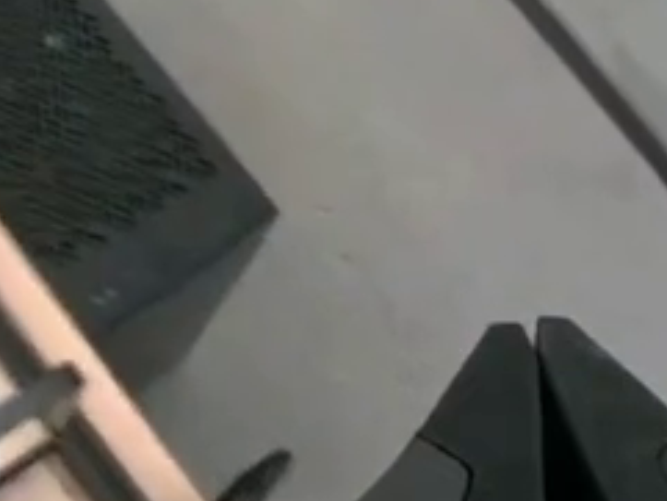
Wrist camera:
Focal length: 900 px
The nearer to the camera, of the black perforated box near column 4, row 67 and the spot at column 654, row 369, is the black perforated box near column 4, row 67.
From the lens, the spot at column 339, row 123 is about 1.65 m away.
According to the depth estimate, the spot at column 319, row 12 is 1.73 m from the camera.
